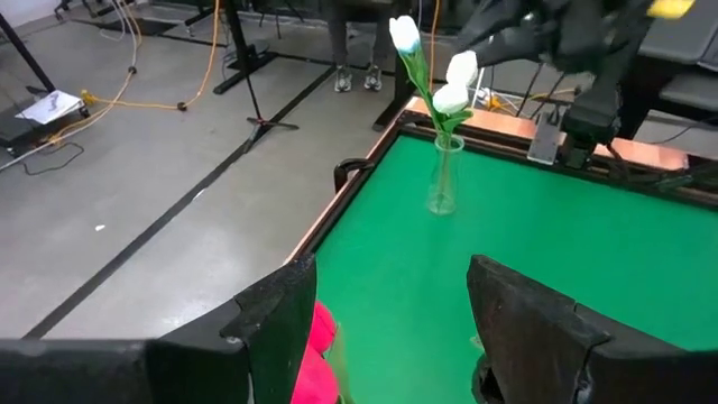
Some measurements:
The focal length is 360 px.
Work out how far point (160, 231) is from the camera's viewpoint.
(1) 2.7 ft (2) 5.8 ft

2

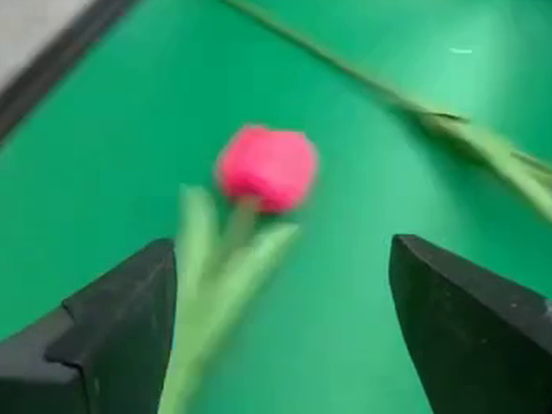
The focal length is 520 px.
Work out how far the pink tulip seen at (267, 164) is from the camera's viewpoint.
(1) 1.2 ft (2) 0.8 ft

2

